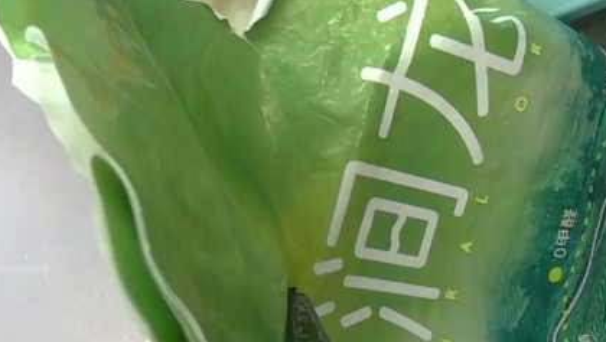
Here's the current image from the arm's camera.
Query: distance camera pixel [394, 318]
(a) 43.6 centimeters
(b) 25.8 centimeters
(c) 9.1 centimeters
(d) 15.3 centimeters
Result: d
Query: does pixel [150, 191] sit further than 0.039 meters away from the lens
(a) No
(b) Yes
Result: b
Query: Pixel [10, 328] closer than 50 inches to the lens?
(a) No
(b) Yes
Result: b
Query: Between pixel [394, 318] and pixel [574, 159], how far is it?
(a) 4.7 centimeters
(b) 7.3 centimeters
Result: b
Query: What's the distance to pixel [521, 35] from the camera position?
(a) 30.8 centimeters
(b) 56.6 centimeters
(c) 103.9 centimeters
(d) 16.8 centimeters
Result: d
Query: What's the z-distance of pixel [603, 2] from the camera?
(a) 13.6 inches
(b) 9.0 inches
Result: b
